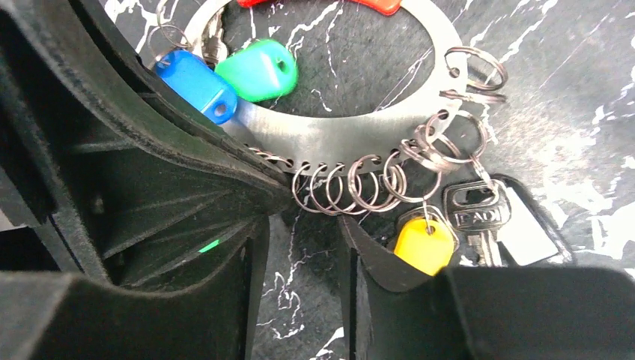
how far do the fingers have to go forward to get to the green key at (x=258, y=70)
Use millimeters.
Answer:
45 millimeters.
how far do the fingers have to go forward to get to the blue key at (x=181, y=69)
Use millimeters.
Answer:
49 millimeters.
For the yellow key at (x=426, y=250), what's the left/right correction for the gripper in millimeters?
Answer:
Right 53 millimeters.
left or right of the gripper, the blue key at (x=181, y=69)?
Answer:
Left.
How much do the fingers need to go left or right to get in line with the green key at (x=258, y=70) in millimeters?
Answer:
Left 17 millimeters.
